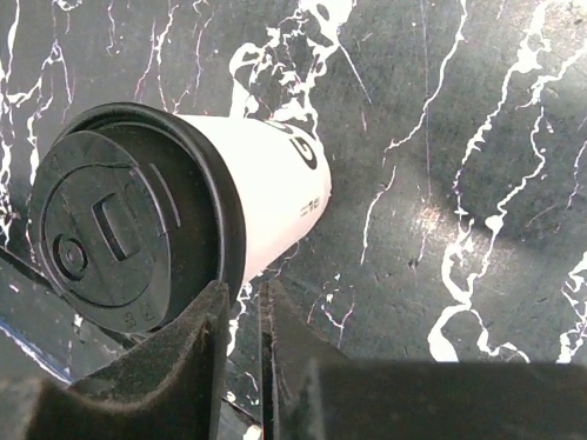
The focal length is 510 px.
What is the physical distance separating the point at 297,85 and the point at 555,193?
129 mm

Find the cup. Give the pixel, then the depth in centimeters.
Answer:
(120, 219), 16.2 centimeters

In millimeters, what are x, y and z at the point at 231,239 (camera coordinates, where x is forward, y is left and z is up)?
(160, 20, -6)

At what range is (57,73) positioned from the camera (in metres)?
0.337

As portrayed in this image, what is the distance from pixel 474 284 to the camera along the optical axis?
0.242m

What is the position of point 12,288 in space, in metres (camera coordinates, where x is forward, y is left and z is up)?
(0.421, 0.241, -0.059)

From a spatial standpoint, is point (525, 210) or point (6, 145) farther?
point (6, 145)

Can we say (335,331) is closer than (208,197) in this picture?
No

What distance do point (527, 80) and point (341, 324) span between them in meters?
0.149

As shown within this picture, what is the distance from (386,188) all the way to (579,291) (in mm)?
94

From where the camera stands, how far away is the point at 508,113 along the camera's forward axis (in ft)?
0.723

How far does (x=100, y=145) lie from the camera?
15.8cm

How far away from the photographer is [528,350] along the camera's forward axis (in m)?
0.238

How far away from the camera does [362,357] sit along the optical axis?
28.0cm

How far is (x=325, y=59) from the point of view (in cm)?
25.1

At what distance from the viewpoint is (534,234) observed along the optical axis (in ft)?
0.742

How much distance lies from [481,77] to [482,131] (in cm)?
2.3
